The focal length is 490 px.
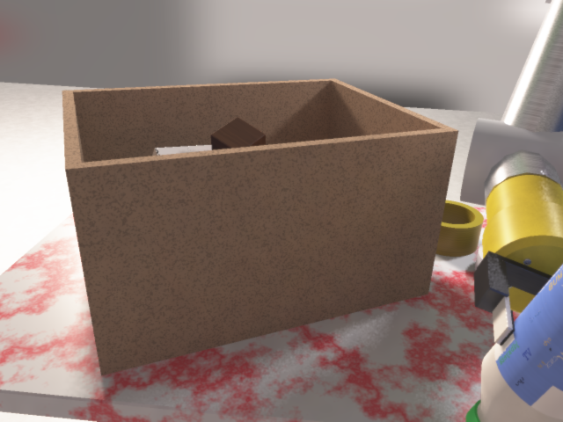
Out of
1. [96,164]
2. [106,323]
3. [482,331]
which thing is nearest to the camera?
[96,164]

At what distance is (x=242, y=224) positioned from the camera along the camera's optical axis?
19.23 inches

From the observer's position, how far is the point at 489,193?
43.1 cm

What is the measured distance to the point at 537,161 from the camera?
1.400ft

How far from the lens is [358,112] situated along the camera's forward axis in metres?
0.71

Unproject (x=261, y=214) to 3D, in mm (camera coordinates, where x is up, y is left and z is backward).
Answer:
(-3, 19, -492)

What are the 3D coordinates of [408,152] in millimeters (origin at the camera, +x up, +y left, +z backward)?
(63, -137, -529)

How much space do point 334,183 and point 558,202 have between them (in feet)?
0.69

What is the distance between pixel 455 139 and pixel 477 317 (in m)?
0.22

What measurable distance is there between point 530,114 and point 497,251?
0.18 m

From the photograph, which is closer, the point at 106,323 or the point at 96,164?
the point at 96,164

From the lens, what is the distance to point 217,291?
0.51 meters

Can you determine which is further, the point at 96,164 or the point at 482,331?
the point at 482,331

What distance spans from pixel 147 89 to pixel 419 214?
0.40 m

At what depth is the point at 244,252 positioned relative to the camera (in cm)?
50.3

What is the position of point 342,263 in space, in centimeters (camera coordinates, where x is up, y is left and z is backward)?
(-6.0, -7.0, -55.9)

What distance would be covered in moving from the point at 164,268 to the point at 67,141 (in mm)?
148

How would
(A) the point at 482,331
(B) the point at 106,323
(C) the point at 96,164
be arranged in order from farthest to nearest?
(A) the point at 482,331
(B) the point at 106,323
(C) the point at 96,164

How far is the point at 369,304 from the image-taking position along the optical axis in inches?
23.80

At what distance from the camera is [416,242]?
59.0 centimetres

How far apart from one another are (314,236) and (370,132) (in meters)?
0.23

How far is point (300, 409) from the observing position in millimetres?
465
